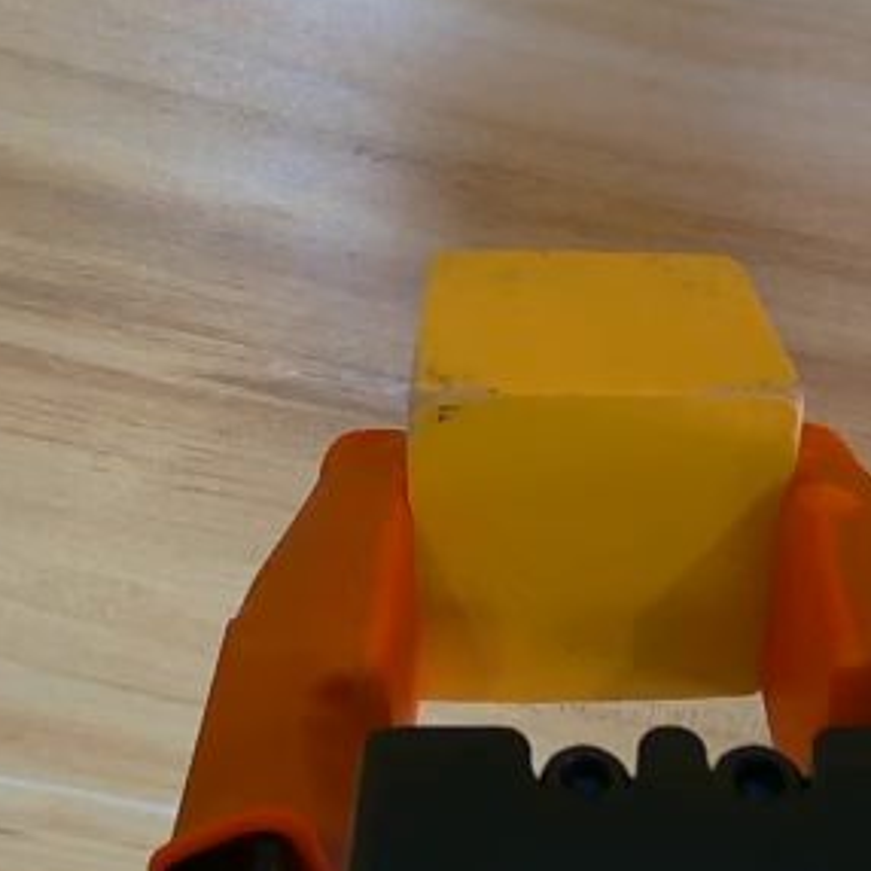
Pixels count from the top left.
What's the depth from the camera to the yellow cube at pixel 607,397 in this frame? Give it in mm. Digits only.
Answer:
120
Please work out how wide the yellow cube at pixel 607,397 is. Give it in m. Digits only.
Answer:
0.040
